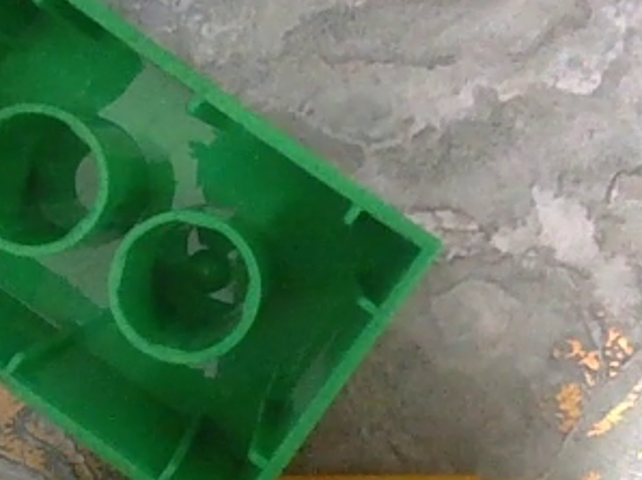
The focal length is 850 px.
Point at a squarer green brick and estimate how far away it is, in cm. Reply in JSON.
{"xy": [54, 194], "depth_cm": 8.9}
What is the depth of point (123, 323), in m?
0.072
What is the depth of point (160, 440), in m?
0.081
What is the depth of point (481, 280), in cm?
9.4
